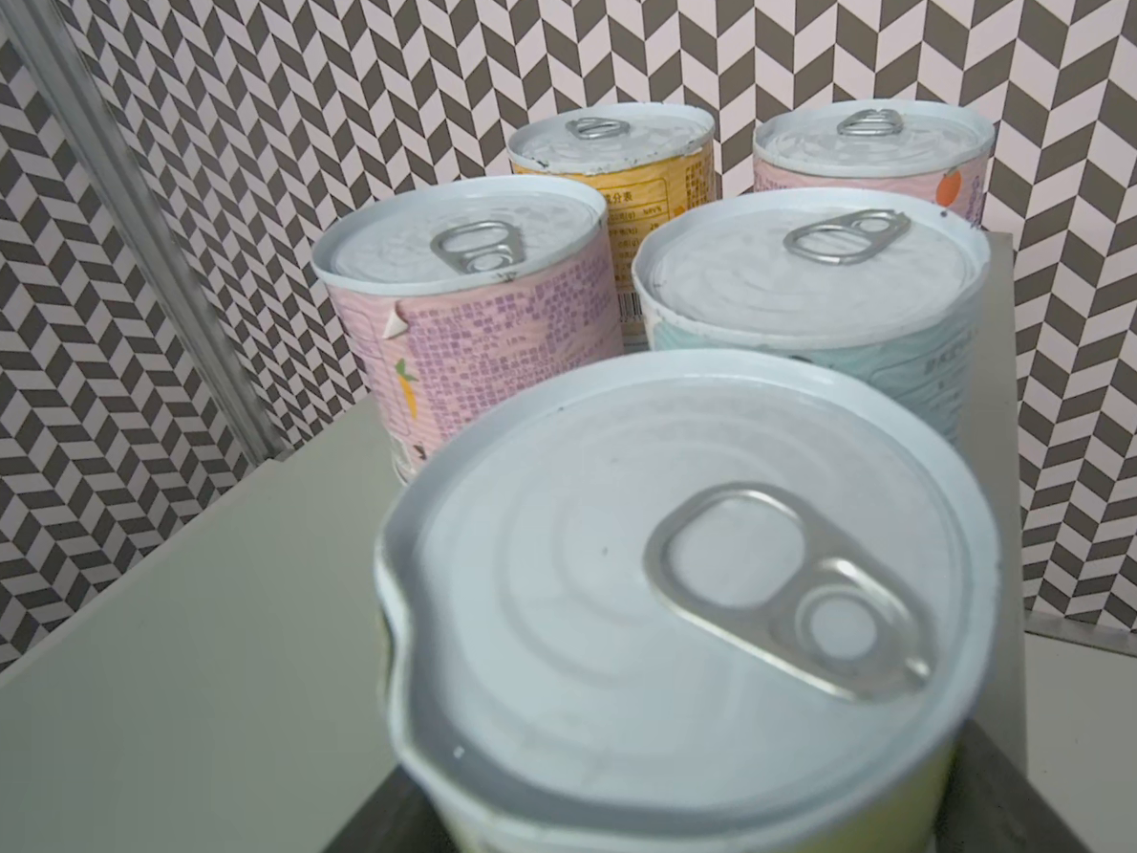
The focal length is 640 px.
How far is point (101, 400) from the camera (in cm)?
64.9
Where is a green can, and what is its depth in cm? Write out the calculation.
Pixel: (686, 645)
Endpoints: (390, 650), (990, 650)
Size in the image = 990 − 390 = 600 px
True size ≈ 5.9 cm
Depth = focal length × true size ÷ size in the image = 640 × 5.9 ÷ 600 = 6.3 cm
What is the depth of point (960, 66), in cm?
35.2
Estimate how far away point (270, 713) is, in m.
0.130
